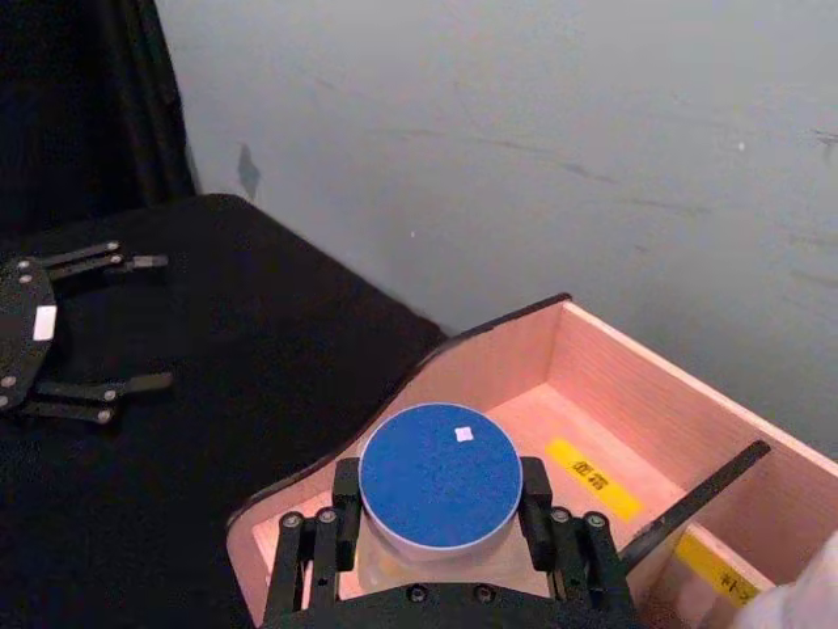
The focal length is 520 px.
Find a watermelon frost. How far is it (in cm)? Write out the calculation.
Pixel: (440, 473)
Edge pixels: (362, 494), (522, 489)
Apparent size = sqrt((522 - 362)**2 + (494 - 489)**2) = 160 px
Physical size ~ 4.4 cm
Distance = focal length * physical size / apparent size = 520 * 4.4 / 160 = 14.3 cm
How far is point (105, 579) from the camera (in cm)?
28.1
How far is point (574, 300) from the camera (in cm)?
34.9
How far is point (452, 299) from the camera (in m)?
0.46
